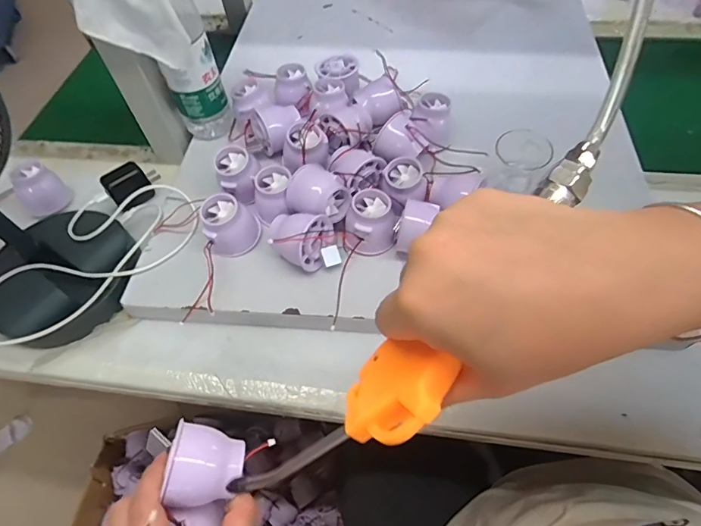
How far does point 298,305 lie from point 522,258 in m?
0.30

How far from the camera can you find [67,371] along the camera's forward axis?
17.99 inches

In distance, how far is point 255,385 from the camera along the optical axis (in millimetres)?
431

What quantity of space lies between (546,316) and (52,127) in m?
0.83

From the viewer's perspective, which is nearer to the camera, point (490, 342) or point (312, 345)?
point (490, 342)

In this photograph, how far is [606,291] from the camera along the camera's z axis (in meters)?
0.16

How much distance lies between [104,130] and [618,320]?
81.8cm

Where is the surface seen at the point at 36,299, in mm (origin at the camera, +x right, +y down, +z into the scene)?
(-339, 40, 480)

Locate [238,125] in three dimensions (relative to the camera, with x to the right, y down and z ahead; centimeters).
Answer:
(-14.5, -17.9, 57.2)

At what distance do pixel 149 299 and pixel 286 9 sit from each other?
55.1 cm

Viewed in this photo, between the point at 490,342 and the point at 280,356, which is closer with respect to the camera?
the point at 490,342

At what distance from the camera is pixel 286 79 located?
57.1cm

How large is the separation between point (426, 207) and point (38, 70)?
238.4 centimetres

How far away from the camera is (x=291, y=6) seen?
0.75 metres

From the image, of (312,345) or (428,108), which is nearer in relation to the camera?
(312,345)

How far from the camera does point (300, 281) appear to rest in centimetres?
46.1

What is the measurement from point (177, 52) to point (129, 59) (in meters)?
0.06

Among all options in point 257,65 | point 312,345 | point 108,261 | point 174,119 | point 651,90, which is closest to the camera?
point 312,345

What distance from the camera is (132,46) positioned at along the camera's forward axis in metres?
0.47

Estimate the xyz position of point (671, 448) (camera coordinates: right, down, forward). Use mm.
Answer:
(281, 162, 378)

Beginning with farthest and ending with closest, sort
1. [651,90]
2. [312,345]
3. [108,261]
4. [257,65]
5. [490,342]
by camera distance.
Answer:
1. [651,90]
2. [257,65]
3. [108,261]
4. [312,345]
5. [490,342]

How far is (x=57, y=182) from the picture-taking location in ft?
1.86

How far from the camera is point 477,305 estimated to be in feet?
0.55
